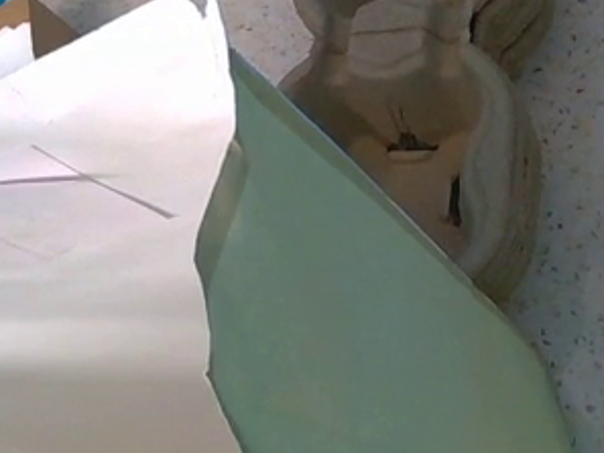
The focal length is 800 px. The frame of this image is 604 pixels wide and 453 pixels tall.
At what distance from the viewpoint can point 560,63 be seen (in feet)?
1.25

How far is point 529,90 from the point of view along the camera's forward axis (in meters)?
0.38

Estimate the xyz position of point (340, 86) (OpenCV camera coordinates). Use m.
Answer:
(0.015, -0.057, 0.324)

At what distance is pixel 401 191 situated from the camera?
335mm

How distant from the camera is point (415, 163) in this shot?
33.4 cm

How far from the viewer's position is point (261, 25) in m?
0.47

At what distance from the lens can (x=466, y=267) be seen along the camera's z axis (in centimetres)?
27.4

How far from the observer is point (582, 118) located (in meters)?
0.37

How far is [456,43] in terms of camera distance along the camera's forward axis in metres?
0.30

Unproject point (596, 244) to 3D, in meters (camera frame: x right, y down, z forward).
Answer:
(0.125, 0.008, 0.343)

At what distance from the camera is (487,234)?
0.27 m
